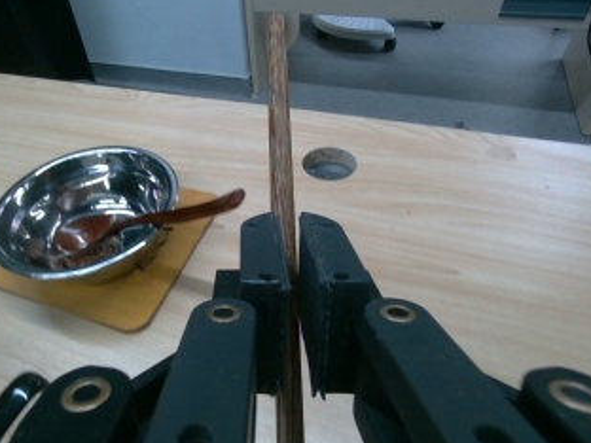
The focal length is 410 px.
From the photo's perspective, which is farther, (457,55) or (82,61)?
(457,55)

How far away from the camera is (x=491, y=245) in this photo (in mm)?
317

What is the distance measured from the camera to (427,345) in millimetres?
63

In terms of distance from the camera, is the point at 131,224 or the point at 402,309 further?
the point at 131,224

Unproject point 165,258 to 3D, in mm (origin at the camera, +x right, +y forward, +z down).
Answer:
(-98, 302, 28)

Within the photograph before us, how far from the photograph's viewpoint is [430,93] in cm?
162.6

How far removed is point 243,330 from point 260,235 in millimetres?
31

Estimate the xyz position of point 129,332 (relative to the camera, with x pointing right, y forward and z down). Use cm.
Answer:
(-11.0, 26.2, 7.3)

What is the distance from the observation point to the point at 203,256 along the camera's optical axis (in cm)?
30.8

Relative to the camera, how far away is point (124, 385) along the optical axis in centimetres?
5.4

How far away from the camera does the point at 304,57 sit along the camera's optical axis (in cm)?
185.7

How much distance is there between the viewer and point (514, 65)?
5.789 feet

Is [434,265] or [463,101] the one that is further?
[463,101]

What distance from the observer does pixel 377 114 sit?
1532 mm

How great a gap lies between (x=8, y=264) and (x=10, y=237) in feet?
0.132

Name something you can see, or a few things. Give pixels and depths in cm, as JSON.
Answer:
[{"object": "shiny steel bowl", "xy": [82, 211], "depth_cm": 31.6}, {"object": "square wooden coaster", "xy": [125, 298], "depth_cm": 27.6}, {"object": "dark spoon", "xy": [154, 220], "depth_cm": 25.8}]

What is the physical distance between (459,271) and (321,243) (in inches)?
9.37

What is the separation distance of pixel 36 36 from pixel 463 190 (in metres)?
1.444
